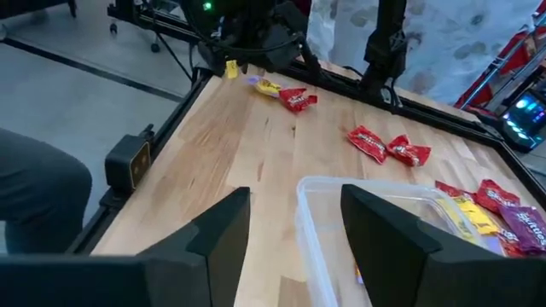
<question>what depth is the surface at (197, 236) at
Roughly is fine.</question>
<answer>~7 cm.</answer>
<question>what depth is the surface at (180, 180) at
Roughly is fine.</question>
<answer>~35 cm.</answer>
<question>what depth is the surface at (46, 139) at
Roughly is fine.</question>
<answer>~129 cm.</answer>
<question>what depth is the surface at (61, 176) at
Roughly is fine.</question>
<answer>~49 cm.</answer>
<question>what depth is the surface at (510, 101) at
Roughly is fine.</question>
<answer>~263 cm.</answer>
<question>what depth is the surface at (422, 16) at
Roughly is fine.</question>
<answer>~104 cm.</answer>
